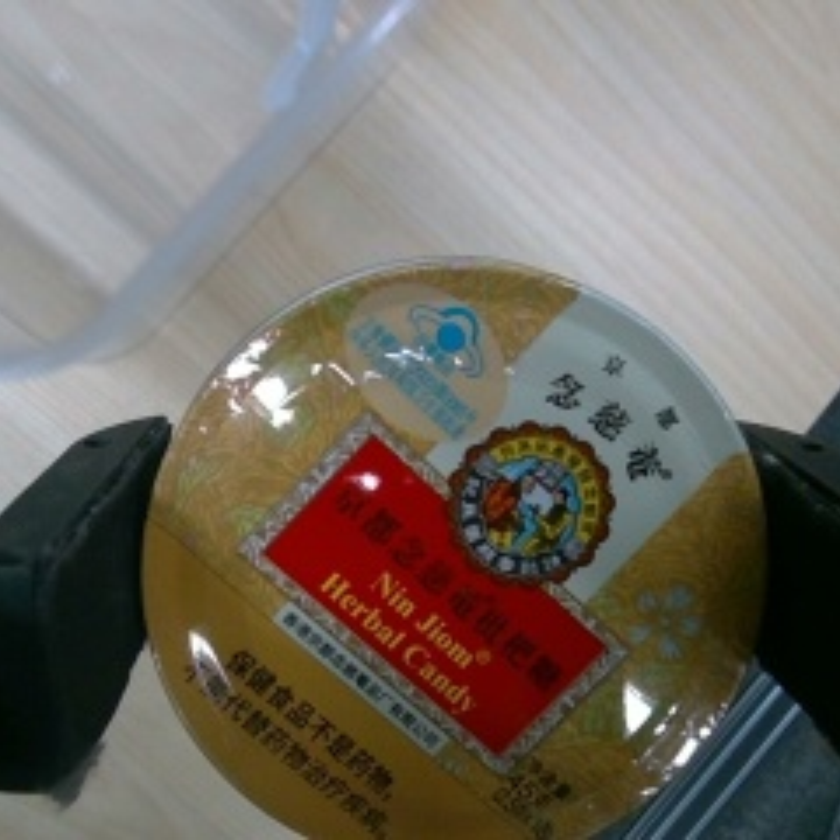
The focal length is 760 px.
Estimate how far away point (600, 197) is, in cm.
27.2
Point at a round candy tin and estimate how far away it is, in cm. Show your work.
Location: (456, 523)
Edge pixels: (148, 547), (761, 547)
Span in pixels = 761 - 148 = 613 px
Real span: about 5.9 cm
Depth = focal length * real span / span in pixels = 760 * 5.9 / 613 = 7.3 cm
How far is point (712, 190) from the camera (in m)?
0.28
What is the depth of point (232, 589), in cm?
7.1
